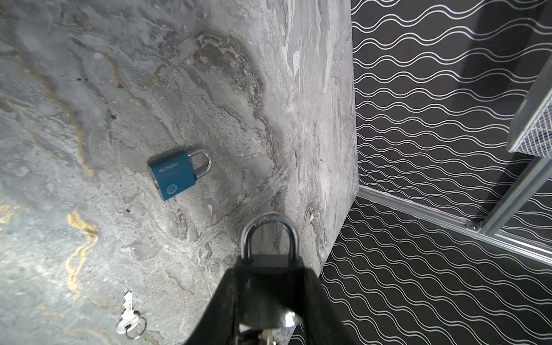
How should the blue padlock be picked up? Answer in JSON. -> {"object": "blue padlock", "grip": "pinch the body by its sides", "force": "firm", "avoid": "scraping the tabletop"}
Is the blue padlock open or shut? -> Shut
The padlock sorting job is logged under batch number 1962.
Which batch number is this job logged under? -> Batch 1962
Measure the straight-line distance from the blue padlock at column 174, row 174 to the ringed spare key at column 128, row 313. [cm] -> The straight-line distance between the blue padlock at column 174, row 174 and the ringed spare key at column 128, row 313 is 14.5 centimeters.
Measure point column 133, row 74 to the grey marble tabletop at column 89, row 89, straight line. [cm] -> Straight-line distance, point column 133, row 74 to the grey marble tabletop at column 89, row 89: 3.2 centimeters.
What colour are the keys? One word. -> Silver
